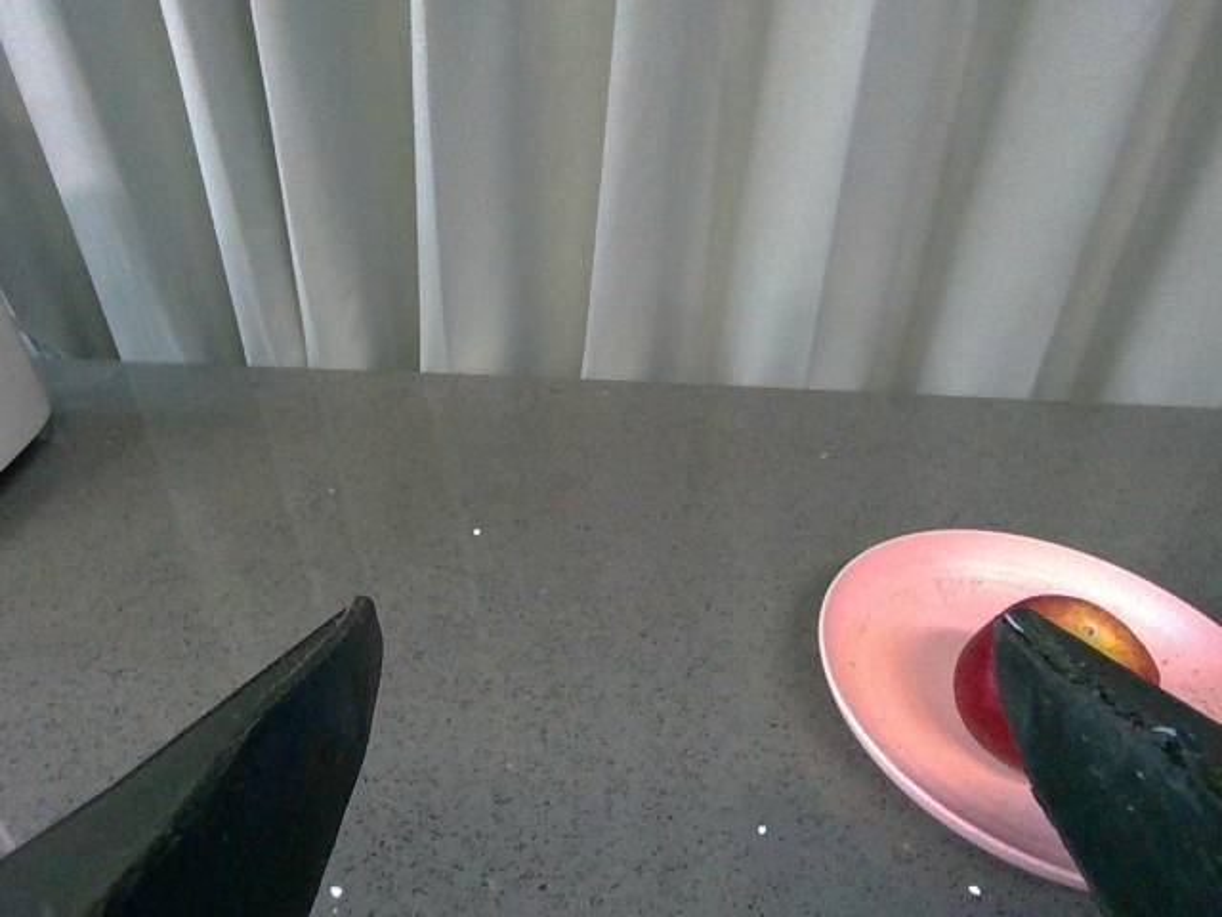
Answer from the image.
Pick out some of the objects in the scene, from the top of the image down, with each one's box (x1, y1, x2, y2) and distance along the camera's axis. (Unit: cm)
1. white curtain: [0, 0, 1222, 407]; 63.9 cm
2. pink plate: [819, 529, 1222, 888]; 44.2 cm

